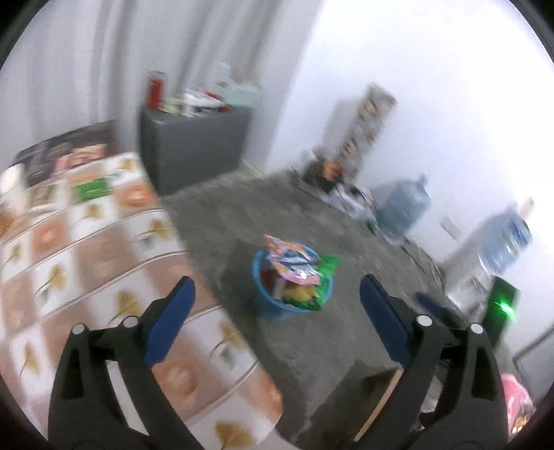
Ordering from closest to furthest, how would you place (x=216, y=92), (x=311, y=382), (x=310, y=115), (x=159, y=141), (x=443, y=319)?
(x=443, y=319)
(x=311, y=382)
(x=159, y=141)
(x=216, y=92)
(x=310, y=115)

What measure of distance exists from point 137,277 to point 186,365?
131 millimetres

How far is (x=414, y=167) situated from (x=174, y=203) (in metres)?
1.496

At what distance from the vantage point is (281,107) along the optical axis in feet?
3.594

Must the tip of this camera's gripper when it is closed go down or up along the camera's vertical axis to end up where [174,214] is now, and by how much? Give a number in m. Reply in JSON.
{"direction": "up", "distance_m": 0.062}

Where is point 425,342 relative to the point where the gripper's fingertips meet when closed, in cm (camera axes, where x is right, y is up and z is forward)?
(5.1, -0.8, -7.9)

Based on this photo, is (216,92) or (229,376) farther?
(216,92)

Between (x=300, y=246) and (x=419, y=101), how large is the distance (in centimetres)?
126.7

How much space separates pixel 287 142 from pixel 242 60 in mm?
659

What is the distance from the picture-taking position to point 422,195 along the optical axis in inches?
43.46

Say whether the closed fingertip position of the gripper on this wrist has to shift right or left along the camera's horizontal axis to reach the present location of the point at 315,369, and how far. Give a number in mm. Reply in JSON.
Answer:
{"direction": "right", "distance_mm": 131}

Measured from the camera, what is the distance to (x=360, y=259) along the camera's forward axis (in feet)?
3.562

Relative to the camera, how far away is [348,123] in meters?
1.422

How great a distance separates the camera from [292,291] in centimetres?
59.0

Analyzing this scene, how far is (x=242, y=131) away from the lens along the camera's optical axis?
112.4cm

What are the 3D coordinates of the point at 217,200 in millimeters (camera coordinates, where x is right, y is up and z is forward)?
(-319, 103, 1094)

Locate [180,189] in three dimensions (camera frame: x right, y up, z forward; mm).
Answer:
(-528, 164, 1054)

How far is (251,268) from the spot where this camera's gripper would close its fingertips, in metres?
0.759

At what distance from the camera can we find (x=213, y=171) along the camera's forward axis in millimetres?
1165

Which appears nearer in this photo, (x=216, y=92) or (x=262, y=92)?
(x=216, y=92)

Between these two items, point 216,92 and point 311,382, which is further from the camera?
point 216,92

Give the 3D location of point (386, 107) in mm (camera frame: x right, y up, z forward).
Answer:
(654, 684, 1044)

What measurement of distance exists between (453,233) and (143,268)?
1.714 metres

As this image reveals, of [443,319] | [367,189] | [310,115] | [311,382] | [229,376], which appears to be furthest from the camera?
[367,189]

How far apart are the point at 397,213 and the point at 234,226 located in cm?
100.7

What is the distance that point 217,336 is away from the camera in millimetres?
225

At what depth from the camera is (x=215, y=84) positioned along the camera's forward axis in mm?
958
